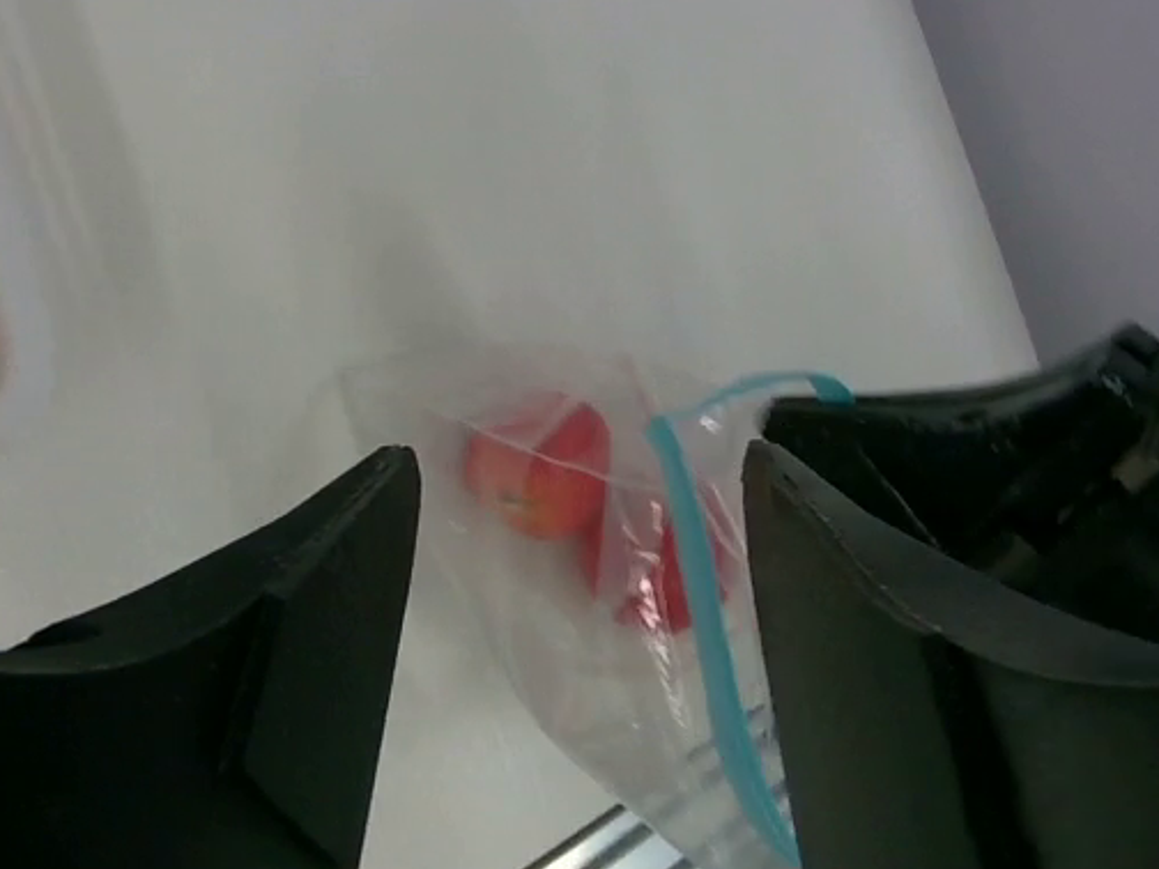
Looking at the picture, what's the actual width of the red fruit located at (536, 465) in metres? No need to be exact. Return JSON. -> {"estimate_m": 0.07}
